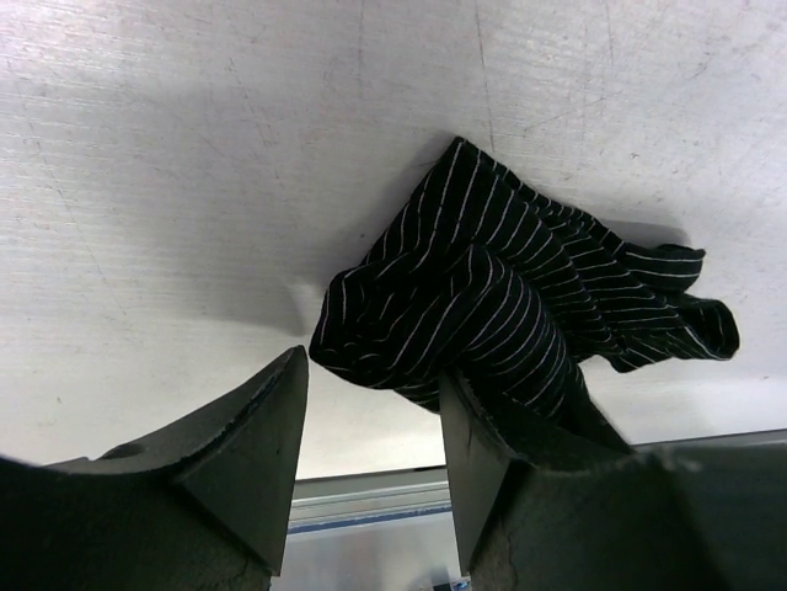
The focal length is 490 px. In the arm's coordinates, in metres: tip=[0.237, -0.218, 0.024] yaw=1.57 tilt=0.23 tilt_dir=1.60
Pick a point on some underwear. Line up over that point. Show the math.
Underwear: at (517, 296)
Where the gripper would land: (365, 318)
Gap right in the picture ≈ 0.037 m
Gap up in the picture ≈ 0.029 m
Picture right, in the arm's axes = (cos(yaw), sin(yaw)) = (cos(1.57), sin(1.57)) = (0.001, 1.000)
Picture up, in the arm's axes = (-sin(yaw), cos(yaw)) = (-1.000, 0.001)
Move = gap right * picture right + gap up * picture up = 0.037 * (0.001, 1.000) + 0.029 * (-1.000, 0.001) = (-0.029, 0.037) m
Goal = tip + move = (0.237, -0.218) + (-0.029, 0.037) = (0.208, -0.181) m
Distance to move = sqrt((-0.029)^2 + 0.037^2) = 0.047 m
Already lined up (within 0.02 m)? 0.047 >= 0.02, so no
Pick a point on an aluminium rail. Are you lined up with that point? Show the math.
Aluminium rail: at (369, 499)
Where the gripper would land: (365, 318)
Gap right in the picture ≈ -0.005 m
Gap up in the picture ≈ -0.213 m
Picture right, in the arm's axes = (cos(yaw), sin(yaw)) = (cos(1.57), sin(1.57)) = (0.001, 1.000)
Picture up, in the arm's axes = (-sin(yaw), cos(yaw)) = (-1.000, 0.001)
Move = gap right * picture right + gap up * picture up = -0.005 * (0.001, 1.000) + (-0.213) * (-1.000, 0.001) = (0.213, -0.005) m
Goal = tip + move = (0.237, -0.218) + (0.213, -0.005) = (0.450, -0.223) m
Distance to move = sqrt(0.213^2 + (-0.005)^2) = 0.213 m
Lined up (within 0.02 m)? 0.213 >= 0.02, so no
